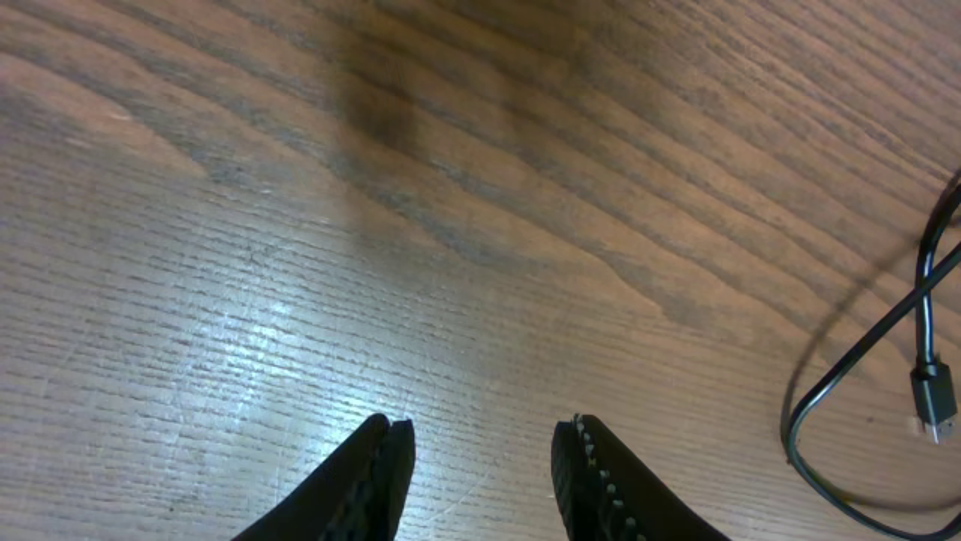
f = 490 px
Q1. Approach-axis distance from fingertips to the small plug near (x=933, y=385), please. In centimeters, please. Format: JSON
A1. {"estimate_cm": 10.6}

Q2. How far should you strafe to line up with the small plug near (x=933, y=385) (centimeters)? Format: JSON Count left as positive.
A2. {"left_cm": -20.7}

